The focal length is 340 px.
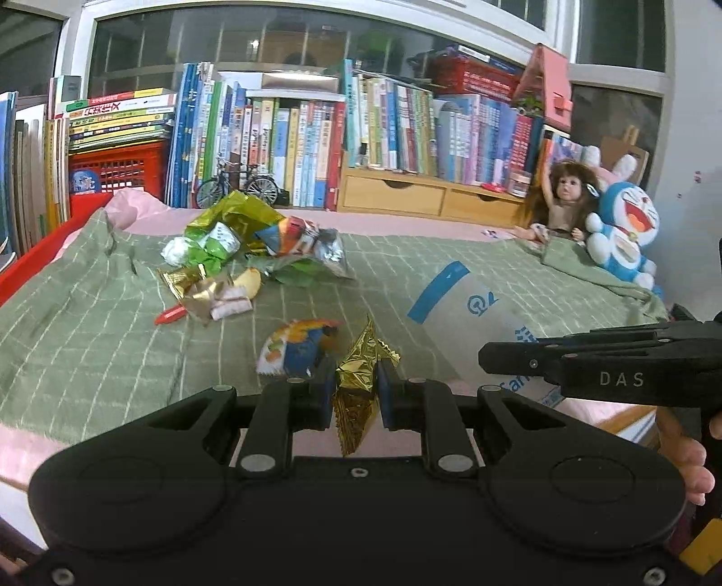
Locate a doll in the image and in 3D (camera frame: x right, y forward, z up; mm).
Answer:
(564,199), at (485, 669, 202)

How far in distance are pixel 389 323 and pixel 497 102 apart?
692 mm

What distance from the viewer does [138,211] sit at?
1.703ft

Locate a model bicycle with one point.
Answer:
(237, 185)

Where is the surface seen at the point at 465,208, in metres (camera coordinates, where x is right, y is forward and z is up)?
(0.253, 0.763, 0.183)

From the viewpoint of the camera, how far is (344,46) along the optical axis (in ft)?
2.536

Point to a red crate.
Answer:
(113, 171)

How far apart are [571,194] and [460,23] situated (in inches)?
22.30

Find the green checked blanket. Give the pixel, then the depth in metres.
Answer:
[90,343], 0.225 metres

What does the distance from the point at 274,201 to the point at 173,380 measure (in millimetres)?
503

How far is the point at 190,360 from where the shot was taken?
24.2 cm

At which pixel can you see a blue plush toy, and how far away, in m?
(627, 235), 0.543 m

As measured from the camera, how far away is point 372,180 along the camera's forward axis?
27.14 inches

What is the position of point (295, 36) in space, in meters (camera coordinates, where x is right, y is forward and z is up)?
(-0.174, 0.726, 0.680)

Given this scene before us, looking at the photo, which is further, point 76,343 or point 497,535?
point 76,343

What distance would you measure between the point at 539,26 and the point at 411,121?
63.0cm

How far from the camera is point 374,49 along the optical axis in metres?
0.792

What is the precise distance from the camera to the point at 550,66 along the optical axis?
0.674 meters

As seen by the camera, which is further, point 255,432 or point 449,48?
point 449,48

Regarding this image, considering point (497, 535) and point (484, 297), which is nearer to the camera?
point (497, 535)

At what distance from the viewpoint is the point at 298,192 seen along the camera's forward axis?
0.698 meters

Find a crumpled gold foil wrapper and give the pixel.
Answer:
[361,361]

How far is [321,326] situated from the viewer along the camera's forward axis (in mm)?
265
